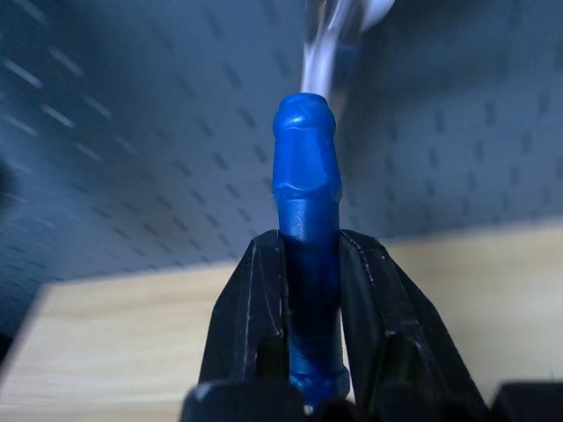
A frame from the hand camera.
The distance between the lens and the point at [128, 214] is 10.1 inches.
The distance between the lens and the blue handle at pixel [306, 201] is 3.7 inches.
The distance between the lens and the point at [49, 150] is 8.2 inches.
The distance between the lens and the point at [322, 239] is 3.7 inches.
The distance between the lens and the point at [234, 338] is 2.5 inches.
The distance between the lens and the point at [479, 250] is 9.6 inches.
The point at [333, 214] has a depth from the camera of 3.8 inches.
